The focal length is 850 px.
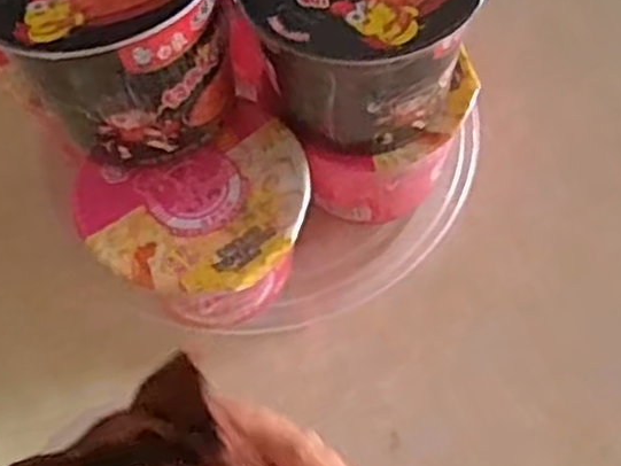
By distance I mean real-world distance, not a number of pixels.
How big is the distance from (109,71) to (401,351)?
188 millimetres

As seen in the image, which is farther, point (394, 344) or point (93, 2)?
point (394, 344)

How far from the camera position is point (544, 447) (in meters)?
0.383

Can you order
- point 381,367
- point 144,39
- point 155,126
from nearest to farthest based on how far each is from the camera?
1. point 144,39
2. point 155,126
3. point 381,367

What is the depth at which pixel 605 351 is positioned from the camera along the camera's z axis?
1.313ft

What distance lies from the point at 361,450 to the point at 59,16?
225 mm

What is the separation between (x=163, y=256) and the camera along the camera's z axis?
34.8 cm

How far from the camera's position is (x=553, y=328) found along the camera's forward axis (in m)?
0.409

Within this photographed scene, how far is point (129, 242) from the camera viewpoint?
0.351 meters

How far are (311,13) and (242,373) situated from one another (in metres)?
0.173

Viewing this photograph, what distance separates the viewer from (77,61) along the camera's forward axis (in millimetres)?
308

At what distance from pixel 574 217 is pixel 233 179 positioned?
0.609 ft

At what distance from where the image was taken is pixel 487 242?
1.419 feet

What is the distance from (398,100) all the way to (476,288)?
12.2 centimetres

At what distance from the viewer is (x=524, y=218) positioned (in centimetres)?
44.2

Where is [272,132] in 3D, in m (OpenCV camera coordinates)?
(-0.016, -0.044, 0.373)

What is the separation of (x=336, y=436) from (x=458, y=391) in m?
0.061

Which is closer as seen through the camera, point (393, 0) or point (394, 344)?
point (393, 0)

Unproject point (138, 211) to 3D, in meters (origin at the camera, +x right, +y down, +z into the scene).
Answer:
(-0.072, -0.009, 0.359)

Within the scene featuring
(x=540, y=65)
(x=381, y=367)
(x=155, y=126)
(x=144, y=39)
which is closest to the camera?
(x=144, y=39)

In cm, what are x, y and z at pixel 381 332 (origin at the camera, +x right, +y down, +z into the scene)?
(3.4, 4.8, 40.9)

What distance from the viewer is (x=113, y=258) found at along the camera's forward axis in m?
0.347

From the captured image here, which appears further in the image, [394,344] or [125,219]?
[394,344]
